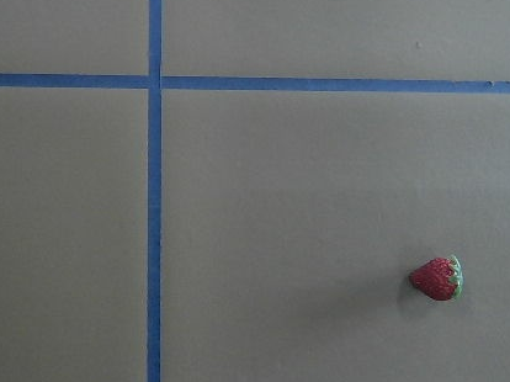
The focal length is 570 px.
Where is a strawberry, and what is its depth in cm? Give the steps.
Location: (439, 279)
Edge pixels: (415, 285), (461, 274)
Size in pixels = sqrt((461 - 415)^2 + (285 - 274)^2) = 47 px
Real size: about 3.4 cm
Distance = focal length * real size / size in pixels = 570 * 3.4 / 47 = 41.2 cm
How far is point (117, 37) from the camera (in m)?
0.43
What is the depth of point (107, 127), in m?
0.43
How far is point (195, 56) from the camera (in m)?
0.44
